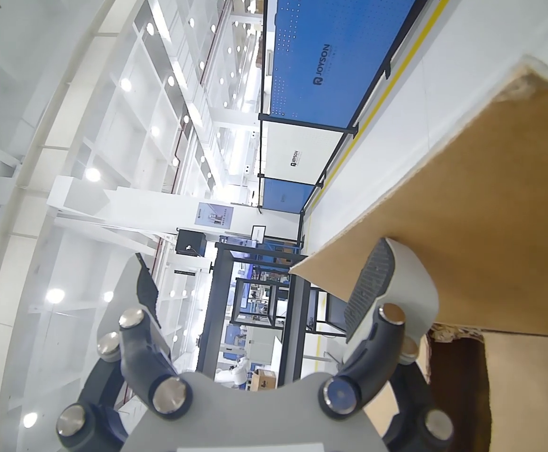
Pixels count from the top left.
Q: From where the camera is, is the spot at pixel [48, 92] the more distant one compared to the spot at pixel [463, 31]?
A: yep
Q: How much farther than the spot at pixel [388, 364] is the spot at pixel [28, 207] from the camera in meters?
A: 2.66 m
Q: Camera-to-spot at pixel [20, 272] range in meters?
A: 2.59 m
